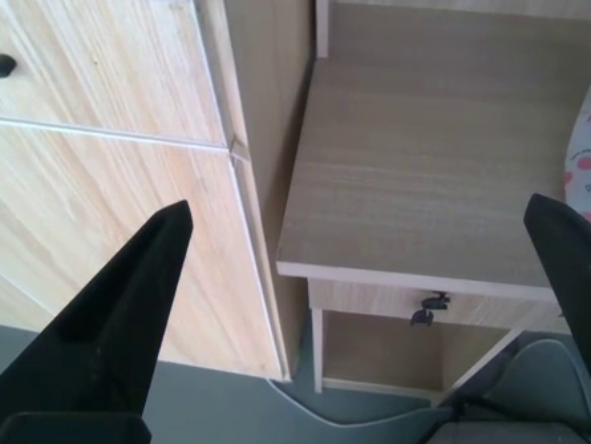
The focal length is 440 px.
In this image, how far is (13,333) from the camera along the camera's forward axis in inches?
48.60

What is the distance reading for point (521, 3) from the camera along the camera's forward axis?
26.58 inches

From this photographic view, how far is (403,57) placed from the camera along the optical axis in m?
0.635

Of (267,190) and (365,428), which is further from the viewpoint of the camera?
(365,428)

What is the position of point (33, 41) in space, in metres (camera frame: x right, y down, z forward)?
(-0.190, -0.131, 0.330)

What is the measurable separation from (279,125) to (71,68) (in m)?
0.226

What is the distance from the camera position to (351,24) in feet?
2.243

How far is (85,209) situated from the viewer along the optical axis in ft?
1.692

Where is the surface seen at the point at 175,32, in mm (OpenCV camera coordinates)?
(-79, -125, 298)

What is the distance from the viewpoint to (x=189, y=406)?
3.560 feet

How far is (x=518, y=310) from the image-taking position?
0.503 metres

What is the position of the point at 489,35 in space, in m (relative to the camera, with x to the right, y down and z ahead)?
(0.295, -0.284, 0.665)

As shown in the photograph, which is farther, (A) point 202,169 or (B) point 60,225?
(B) point 60,225

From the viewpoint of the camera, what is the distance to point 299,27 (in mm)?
531

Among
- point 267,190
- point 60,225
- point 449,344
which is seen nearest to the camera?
point 267,190

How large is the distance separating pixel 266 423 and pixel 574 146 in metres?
0.887

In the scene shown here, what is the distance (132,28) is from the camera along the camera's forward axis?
302mm

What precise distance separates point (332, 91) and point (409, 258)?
26.8cm

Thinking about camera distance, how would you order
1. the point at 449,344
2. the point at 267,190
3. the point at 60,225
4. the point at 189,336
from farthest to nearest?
the point at 449,344, the point at 189,336, the point at 60,225, the point at 267,190

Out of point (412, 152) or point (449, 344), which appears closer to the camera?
point (412, 152)

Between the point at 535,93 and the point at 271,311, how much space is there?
49.3cm

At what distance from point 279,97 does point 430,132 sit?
7.74 inches

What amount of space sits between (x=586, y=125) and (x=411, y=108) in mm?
201
